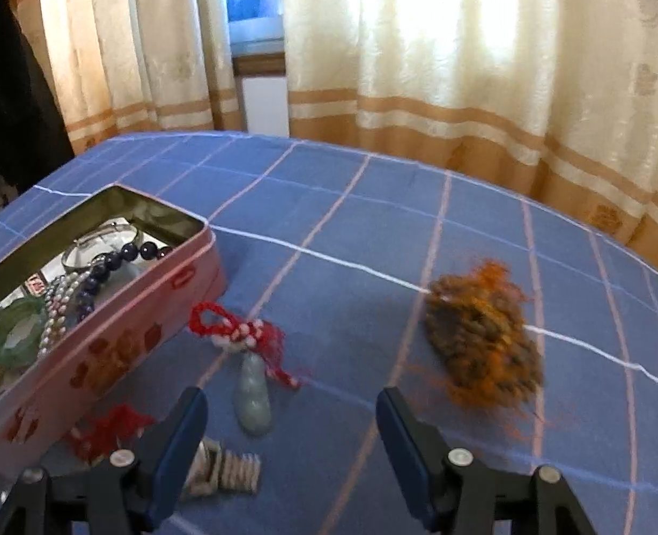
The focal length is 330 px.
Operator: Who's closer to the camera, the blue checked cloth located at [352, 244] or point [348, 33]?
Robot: The blue checked cloth located at [352, 244]
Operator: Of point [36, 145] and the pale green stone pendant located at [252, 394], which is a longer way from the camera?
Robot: Point [36, 145]
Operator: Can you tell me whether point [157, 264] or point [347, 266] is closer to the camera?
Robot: Point [157, 264]
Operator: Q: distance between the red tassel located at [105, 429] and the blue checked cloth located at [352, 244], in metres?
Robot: 0.201 m
